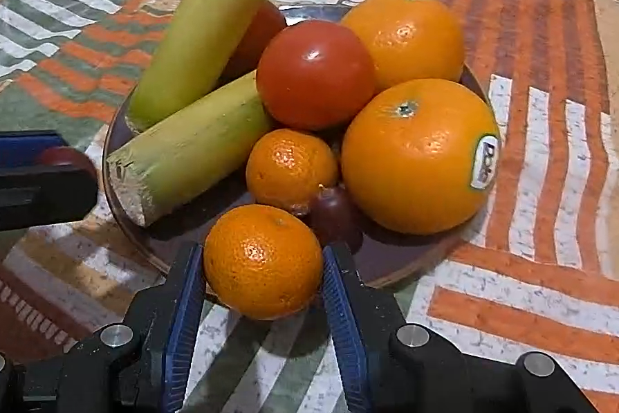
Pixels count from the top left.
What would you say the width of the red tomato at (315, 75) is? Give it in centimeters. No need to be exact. 5 cm.
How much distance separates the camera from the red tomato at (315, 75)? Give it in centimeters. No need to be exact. 16 cm.
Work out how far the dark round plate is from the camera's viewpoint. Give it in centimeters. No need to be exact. 15 cm.
